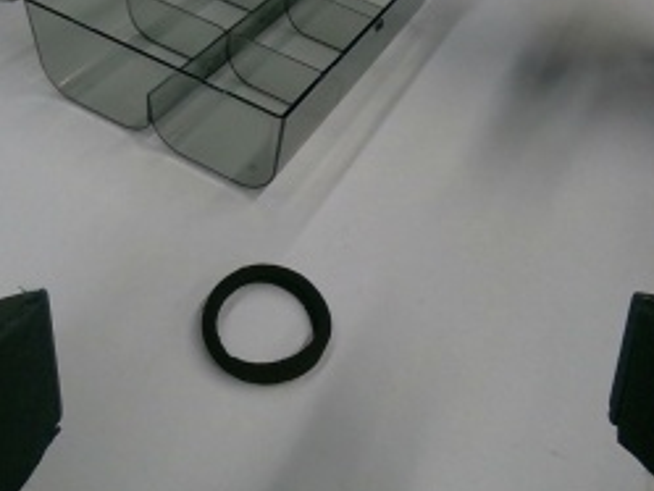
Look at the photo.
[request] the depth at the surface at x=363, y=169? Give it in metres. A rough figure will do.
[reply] 0.27 m
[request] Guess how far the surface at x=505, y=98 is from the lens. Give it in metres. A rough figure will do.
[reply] 0.32 m
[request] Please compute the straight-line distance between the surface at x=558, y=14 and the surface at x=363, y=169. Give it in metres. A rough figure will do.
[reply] 0.21 m
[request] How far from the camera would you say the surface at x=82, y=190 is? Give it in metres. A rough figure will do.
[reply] 0.23 m
